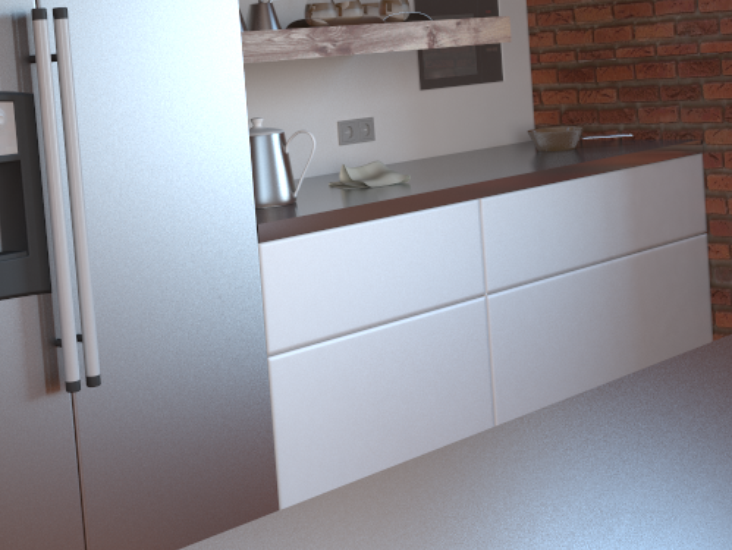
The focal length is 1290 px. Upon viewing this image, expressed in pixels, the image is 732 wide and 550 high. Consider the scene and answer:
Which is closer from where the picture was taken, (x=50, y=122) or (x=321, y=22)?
(x=50, y=122)

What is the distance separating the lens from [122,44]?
2.76 meters

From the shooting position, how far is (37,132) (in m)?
2.63

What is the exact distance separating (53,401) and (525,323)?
1.57 metres

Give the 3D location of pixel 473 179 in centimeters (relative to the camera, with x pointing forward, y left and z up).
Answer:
(370, -31, 28)

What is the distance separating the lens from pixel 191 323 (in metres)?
2.95

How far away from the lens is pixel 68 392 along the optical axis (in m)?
2.69

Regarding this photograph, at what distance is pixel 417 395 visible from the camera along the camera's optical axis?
11.5ft

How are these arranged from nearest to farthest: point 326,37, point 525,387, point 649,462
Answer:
point 649,462, point 326,37, point 525,387

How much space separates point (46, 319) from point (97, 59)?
0.56 metres

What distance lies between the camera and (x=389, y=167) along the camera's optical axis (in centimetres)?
425

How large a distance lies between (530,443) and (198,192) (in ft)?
6.13

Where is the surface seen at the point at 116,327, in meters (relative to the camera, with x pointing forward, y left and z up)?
(2.81, 0.54, -0.11)

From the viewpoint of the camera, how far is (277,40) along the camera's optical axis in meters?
3.15

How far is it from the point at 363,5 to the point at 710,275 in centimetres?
161

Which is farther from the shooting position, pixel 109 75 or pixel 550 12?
pixel 550 12

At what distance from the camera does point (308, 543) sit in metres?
0.98

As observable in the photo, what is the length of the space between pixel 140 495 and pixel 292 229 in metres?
0.72

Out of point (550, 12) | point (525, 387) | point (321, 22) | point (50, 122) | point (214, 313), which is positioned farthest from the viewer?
point (550, 12)

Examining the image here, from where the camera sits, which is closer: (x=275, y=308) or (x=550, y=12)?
(x=275, y=308)

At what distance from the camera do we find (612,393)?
4.31 ft

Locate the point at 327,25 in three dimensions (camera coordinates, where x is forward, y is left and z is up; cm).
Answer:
(358, 11, 70)

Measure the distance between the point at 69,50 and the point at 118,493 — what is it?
96 centimetres
